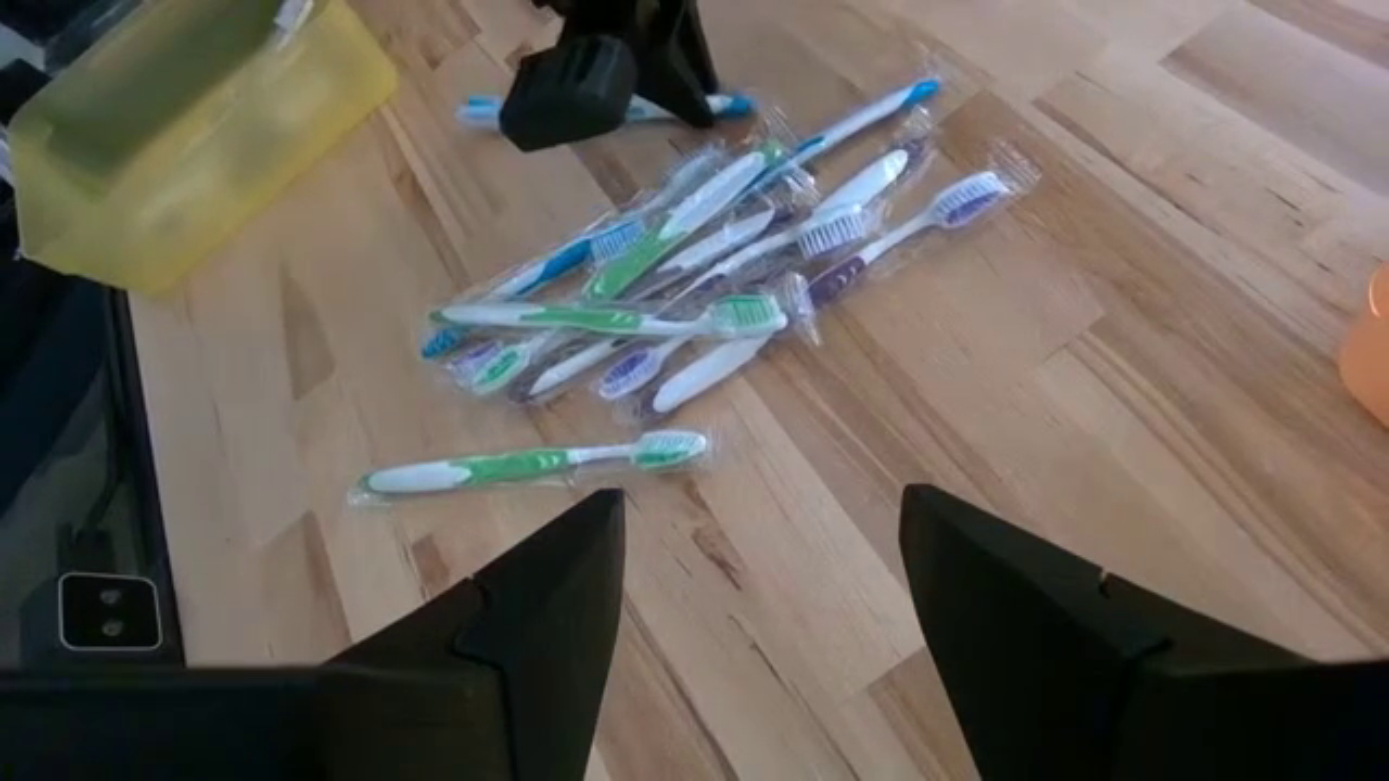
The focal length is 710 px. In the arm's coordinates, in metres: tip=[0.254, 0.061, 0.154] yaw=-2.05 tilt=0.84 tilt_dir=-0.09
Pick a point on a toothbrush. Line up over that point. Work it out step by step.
Toothbrush: pixel (667, 447)
Going straight down, the gripper lands at: (920, 610)
Error right in the picture ≈ -0.095 m
Error up in the picture ≈ 0.069 m
Picture right, in the arm's axes = (cos(yaw), sin(yaw)) = (cos(-2.05), sin(-2.05)) = (-0.461, -0.887)
Picture up, in the arm's axes = (-sin(yaw), cos(yaw)) = (0.887, -0.461)
Move = error right * picture right + error up * picture up = -0.095 * (-0.461, -0.887) + 0.069 * (0.887, -0.461) = (0.105, 0.052) m
Target = tip + move = (0.254, 0.061) + (0.105, 0.052) = (0.359, 0.113) m
Distance to move = sqrt(0.105^2 + 0.052^2) = 0.117 m
Lined up before moving (within 0.02 m)? 0.117 >= 0.02, so no
